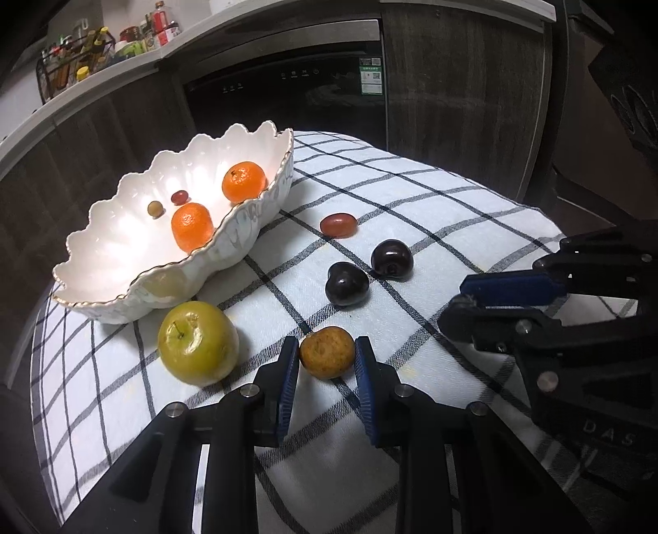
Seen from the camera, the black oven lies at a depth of 44.6 centimeters.
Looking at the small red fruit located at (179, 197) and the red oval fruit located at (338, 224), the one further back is the small red fruit.
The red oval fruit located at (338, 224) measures 2.0 centimeters across.
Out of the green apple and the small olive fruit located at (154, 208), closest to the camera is the green apple.
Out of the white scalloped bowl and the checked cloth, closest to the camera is the checked cloth.
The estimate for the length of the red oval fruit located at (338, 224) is 3.1 centimeters.
